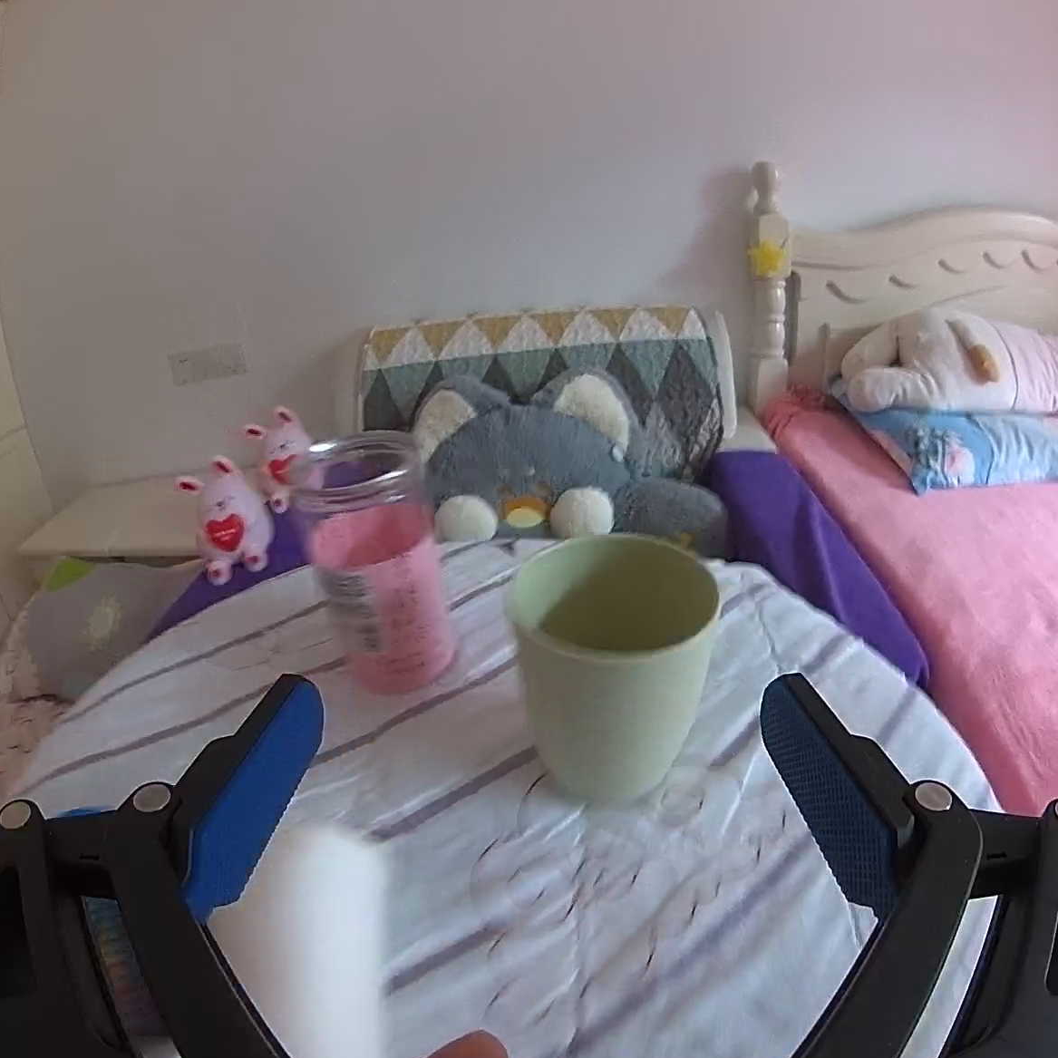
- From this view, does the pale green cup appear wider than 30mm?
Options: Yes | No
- Yes
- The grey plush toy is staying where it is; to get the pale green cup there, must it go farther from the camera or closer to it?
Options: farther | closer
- farther
